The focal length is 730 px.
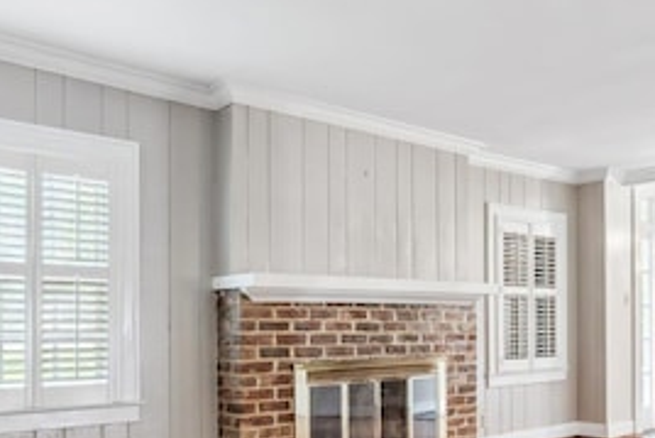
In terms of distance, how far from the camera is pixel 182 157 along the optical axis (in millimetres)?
4879

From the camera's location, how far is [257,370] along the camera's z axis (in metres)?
4.61

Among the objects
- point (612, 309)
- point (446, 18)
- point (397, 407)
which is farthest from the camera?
point (612, 309)

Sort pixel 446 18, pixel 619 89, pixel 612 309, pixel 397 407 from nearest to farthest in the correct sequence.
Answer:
pixel 446 18
pixel 619 89
pixel 397 407
pixel 612 309

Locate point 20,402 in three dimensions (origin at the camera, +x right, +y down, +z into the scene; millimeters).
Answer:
(-1532, 973, 4159)

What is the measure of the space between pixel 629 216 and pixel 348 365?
3.48 metres

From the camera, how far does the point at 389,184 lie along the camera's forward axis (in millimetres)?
5417

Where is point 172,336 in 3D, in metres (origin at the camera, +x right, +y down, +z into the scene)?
(-0.90, 0.73, 4.71)

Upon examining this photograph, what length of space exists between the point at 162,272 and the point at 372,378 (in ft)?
4.89

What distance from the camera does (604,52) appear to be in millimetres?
3787

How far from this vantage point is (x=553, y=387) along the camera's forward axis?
252 inches

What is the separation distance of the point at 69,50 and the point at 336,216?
1.75 m

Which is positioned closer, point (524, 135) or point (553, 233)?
point (524, 135)

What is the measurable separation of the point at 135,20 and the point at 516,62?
6.27 feet

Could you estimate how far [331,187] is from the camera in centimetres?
512

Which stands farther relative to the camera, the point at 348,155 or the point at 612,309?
the point at 612,309

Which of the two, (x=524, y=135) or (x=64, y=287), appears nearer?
(x=64, y=287)

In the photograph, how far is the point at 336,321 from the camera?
4962 millimetres

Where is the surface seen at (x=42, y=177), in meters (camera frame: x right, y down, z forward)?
(-1.44, -0.19, 4.40)

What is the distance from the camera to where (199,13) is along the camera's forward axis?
12.4 feet

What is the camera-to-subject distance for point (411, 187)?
18.1ft

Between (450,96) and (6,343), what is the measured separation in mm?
2844

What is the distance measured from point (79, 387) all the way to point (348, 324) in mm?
1633
